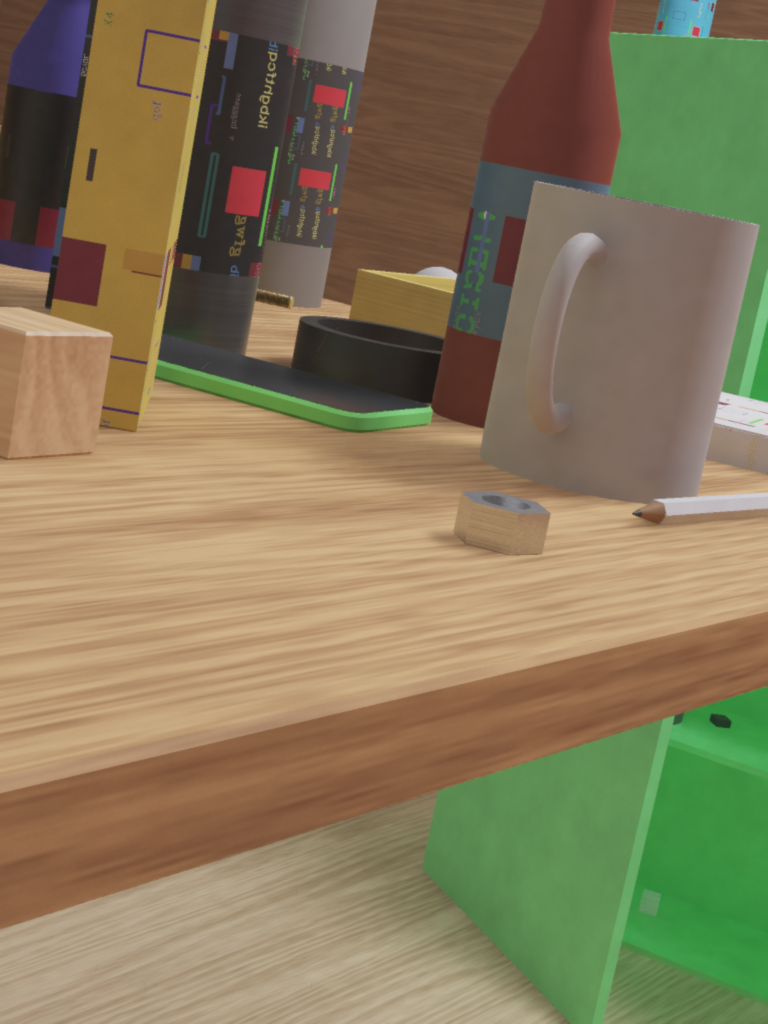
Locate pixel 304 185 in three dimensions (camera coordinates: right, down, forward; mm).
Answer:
(-51, -209, 1140)

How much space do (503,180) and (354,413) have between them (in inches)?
5.46

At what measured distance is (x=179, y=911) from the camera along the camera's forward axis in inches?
83.67

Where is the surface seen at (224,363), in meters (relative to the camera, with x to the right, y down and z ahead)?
(-0.070, -0.065, 0.785)

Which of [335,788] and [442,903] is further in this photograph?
[442,903]

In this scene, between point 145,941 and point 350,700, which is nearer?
point 350,700

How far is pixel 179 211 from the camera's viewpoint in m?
0.68

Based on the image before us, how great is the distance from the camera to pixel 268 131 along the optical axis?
84.4 cm

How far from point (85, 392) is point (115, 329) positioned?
6.0 cm

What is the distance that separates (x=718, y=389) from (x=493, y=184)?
0.15 metres

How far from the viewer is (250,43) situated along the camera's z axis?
0.82 metres

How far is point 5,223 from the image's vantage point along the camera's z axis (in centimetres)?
107.4

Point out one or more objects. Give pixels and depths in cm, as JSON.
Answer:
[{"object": "cube", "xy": [50, 385], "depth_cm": 55.4}]

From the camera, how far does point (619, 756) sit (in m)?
1.99

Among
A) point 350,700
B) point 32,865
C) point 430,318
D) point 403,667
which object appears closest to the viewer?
point 32,865

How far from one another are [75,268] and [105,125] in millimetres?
50

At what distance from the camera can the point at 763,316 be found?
1.83 m

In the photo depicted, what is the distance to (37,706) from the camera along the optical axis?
13.44 inches
